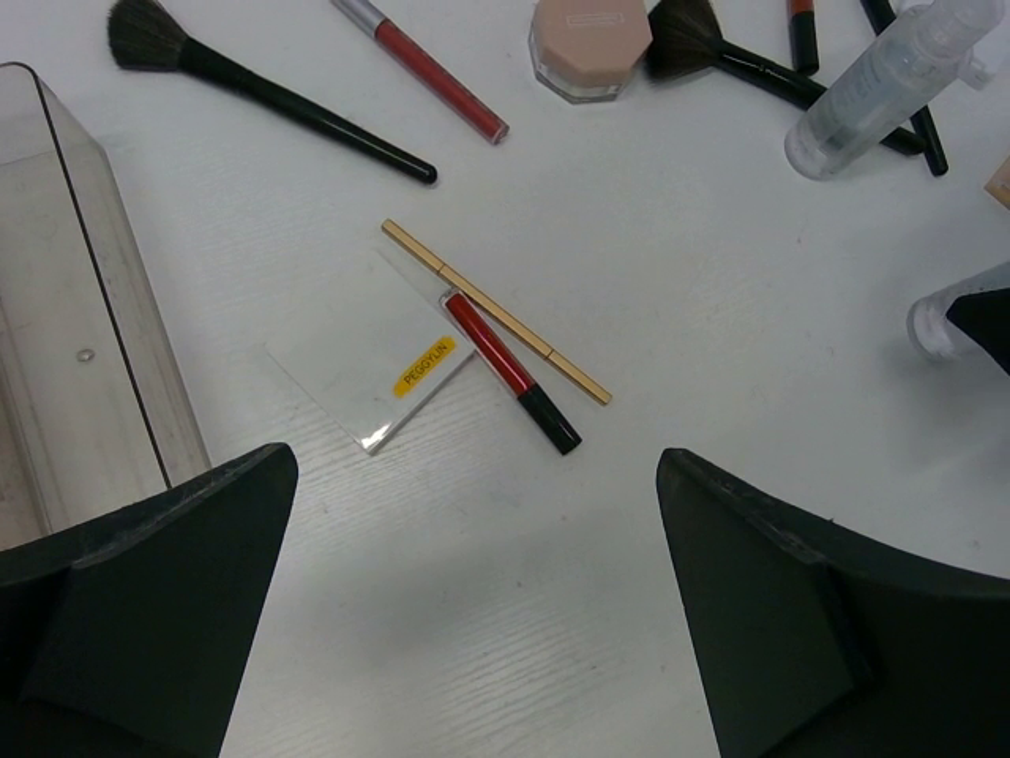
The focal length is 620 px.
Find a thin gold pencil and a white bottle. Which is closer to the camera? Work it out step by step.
Thin gold pencil: at (390, 228), depth ≈ 32.5 cm
White bottle: at (923, 48), depth ≈ 27.5 cm
Depths: 27.5 < 32.5
Answer: white bottle
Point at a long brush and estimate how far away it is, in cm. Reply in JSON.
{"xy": [149, 40], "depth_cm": 32.0}
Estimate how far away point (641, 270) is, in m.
0.343
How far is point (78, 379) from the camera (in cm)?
29.7
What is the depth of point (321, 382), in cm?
29.9
